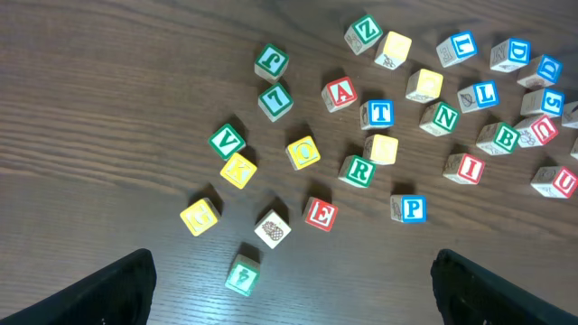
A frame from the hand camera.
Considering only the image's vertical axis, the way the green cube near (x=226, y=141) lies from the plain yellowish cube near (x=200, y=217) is up.
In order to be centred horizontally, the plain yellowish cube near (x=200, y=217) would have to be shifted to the right.
